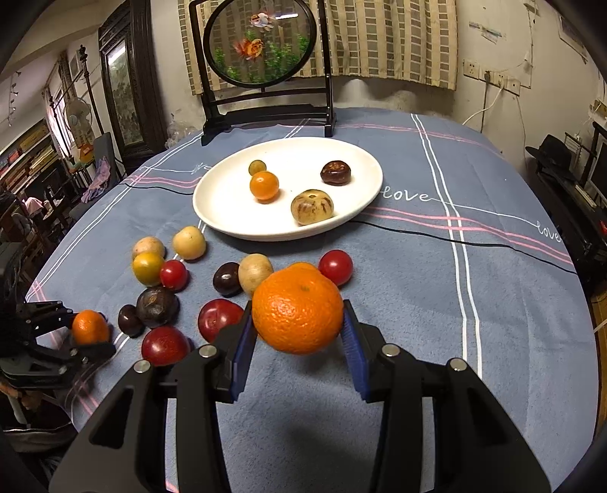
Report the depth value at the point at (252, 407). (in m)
0.134
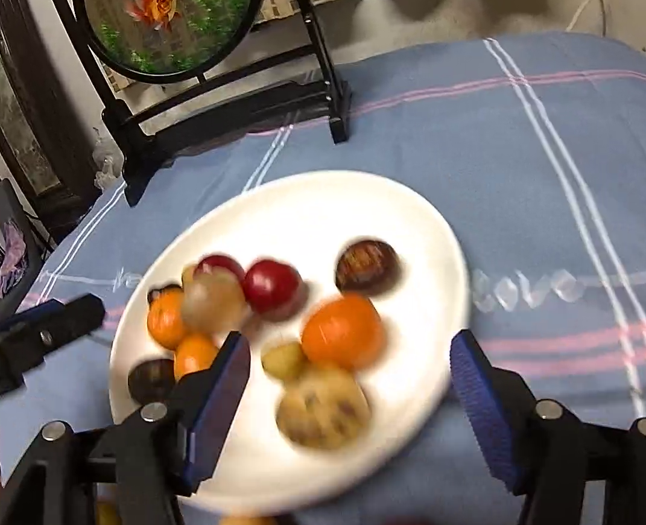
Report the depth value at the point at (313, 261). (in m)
0.276
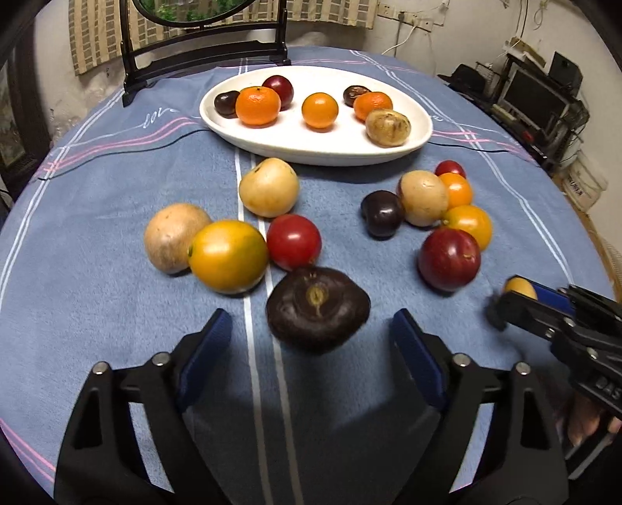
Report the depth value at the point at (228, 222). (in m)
0.114
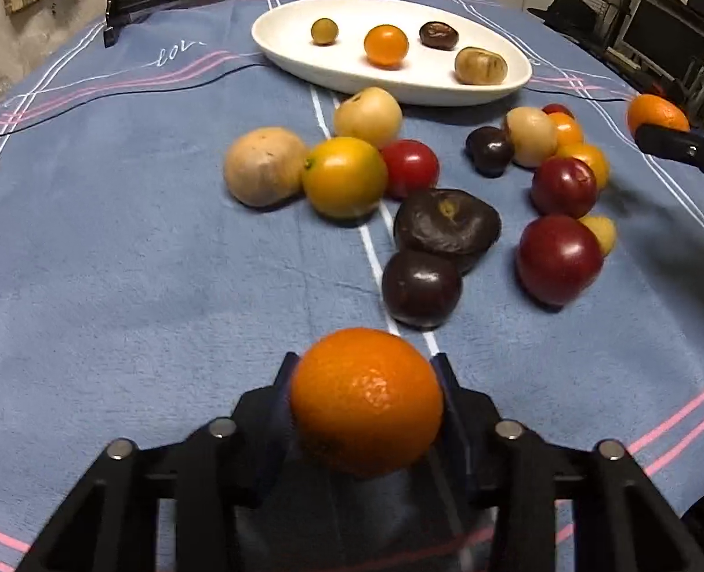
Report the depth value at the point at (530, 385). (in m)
0.126
